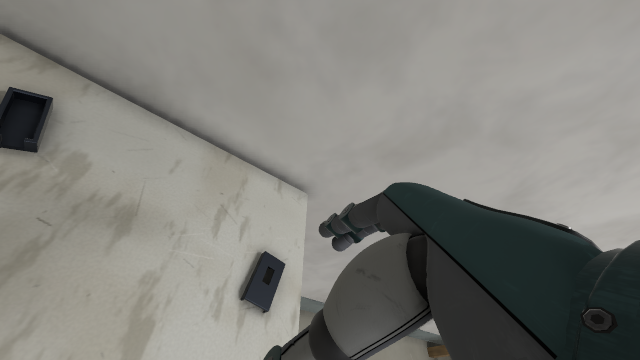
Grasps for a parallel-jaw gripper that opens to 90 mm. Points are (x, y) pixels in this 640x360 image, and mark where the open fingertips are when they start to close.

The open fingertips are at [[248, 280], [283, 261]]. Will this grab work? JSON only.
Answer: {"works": false, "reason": "finger_hits_object"}

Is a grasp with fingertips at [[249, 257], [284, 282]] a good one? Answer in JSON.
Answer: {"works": true}

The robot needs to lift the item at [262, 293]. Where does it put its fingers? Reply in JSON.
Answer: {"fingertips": [[245, 270], [280, 291]]}

